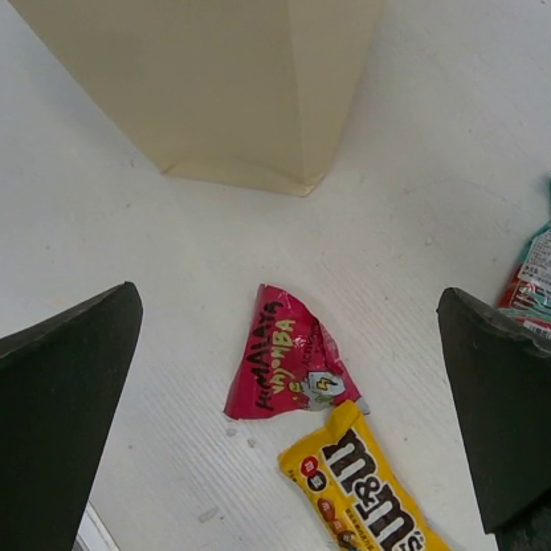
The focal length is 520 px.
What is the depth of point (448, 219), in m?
0.369
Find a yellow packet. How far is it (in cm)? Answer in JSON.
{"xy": [338, 464], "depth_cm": 31.5}
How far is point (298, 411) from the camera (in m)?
0.344
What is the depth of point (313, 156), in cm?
33.1
